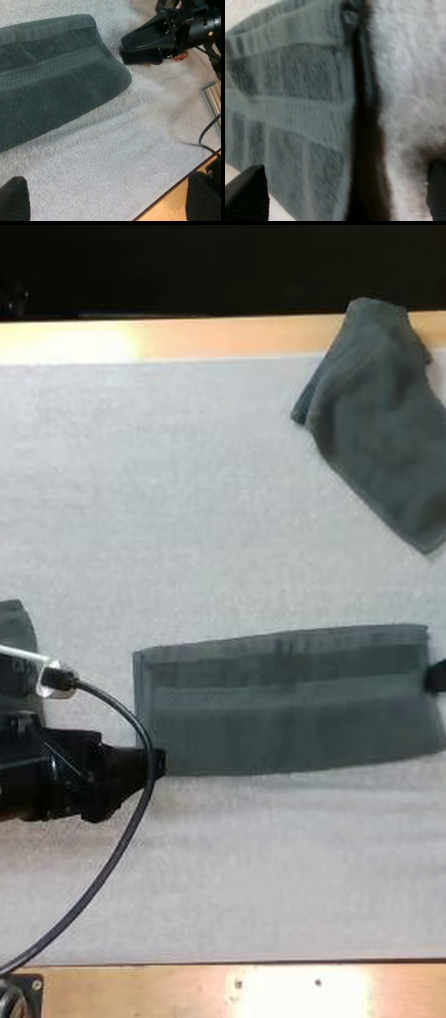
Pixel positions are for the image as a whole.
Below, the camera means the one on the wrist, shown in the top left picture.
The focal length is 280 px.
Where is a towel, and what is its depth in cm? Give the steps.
Pixel: (21, 88)
Edges: (12, 25), (40, 135)
Apparent size = √((40 − 12)² + (135 − 25)²) = 114 px
True size ≈ 14.9 cm
Depth = focal length × true size / apparent size = 280 × 14.9 / 114 = 36.6 cm
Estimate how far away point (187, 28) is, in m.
0.374
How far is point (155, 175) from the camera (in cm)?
44.1
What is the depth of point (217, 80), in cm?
61.3
